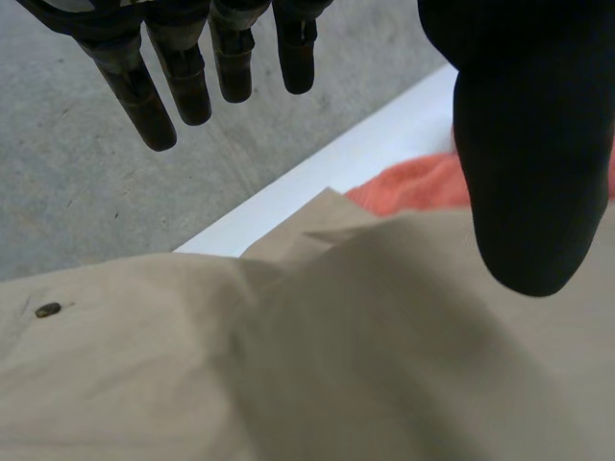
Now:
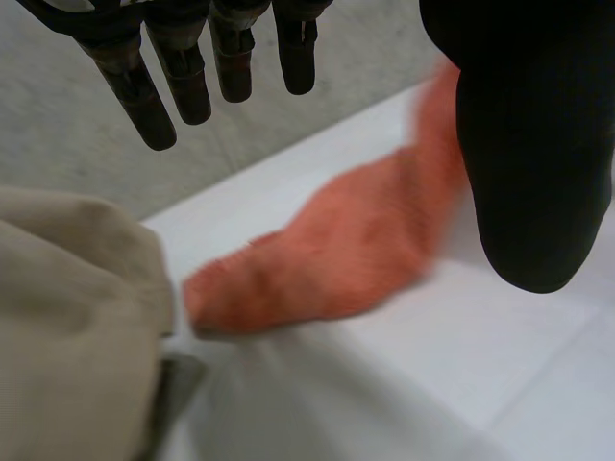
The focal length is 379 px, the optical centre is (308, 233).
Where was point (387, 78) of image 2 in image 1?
[385, 84]
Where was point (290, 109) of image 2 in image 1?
[295, 128]
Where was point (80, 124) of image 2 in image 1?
[110, 173]
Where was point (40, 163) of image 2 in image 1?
[82, 212]
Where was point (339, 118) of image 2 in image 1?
[343, 130]
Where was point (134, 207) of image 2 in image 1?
[165, 239]
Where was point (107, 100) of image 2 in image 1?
[130, 148]
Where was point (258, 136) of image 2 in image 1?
[268, 159]
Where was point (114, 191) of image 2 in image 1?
[146, 227]
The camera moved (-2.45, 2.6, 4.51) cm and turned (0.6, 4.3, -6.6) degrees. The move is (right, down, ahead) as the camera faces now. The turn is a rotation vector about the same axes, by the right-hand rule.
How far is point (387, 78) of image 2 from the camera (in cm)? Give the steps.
Same point in image 1: (385, 84)
Lens distortion: small
With the camera's turn undone = (385, 84) rotated by (-0.6, -4.3, 6.6) degrees = (372, 99)
Parallax in y = 99 - 78 = 21 px
Pixels from centre = 99 - 233 = -134 px
Depth = (focal length * move down - pixels from centre * move ahead) / parallax = (379 * 2.6 - (-134) * 4.51) / 21 = (985.4 - (-604.34)) / 21 = 1589.74 / 21 = 75.7 cm
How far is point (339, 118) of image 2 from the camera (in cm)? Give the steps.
Same point in image 1: (343, 130)
Lens distortion: small
With the camera's turn undone = (343, 130) rotated by (-0.6, -4.3, 6.6) degrees = (326, 138)
Parallax in y = 138 - 118 = 20 px
Pixels from centre = 138 - 233 = -95 px
Depth = (focal length * move down - pixels from centre * move ahead) / parallax = (379 * 2.6 - (-95) * 4.51) / 20 = (985.4 - (-428.45)) / 20 = 1413.85 / 20 = 70.7 cm
